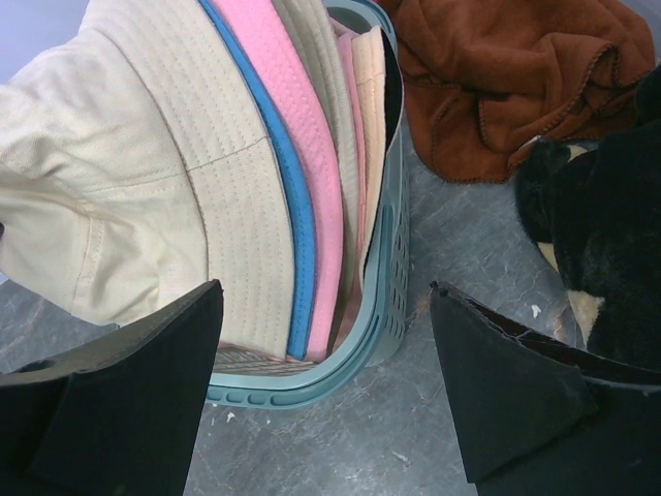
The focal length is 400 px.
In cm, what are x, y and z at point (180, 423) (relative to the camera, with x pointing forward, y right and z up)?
(10.7, -4.0, -4.7)

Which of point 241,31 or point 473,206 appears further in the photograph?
point 473,206

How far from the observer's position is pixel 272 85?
0.20 meters

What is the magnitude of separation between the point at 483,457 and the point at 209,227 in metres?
0.17

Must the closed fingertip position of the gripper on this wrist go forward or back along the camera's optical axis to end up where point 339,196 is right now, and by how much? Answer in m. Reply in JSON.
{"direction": "forward", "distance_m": 0.064}

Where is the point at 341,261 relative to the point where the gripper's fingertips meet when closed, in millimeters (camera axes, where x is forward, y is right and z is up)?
(71, 8, 10)

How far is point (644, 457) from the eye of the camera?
54mm

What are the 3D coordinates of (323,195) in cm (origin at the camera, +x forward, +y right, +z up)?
(21.3, -0.3, 2.8)

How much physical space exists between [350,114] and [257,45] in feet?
0.18

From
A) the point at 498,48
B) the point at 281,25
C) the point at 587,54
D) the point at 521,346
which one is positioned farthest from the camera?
the point at 498,48

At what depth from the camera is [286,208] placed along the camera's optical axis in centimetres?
20.7

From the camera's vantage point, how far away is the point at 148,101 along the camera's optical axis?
0.20m

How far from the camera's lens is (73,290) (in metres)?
0.22

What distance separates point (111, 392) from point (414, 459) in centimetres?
32.7

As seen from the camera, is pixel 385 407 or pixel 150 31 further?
pixel 385 407

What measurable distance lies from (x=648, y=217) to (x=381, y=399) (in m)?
0.25

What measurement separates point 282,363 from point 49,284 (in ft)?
0.45

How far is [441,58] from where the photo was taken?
0.38m

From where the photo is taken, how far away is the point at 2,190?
211 millimetres

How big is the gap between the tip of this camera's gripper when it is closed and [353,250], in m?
0.08

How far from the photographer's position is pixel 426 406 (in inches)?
13.80

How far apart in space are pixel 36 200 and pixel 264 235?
0.418 feet

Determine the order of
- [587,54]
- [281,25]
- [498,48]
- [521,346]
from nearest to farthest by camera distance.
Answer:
1. [521,346]
2. [281,25]
3. [587,54]
4. [498,48]

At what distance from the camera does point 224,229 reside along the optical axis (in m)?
0.22

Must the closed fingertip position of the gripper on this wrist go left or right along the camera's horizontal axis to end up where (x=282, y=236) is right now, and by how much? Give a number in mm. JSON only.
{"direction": "left", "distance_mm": 23}

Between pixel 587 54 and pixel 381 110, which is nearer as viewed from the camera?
pixel 381 110

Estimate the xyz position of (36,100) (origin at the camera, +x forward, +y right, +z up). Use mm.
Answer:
(185, -136, 69)
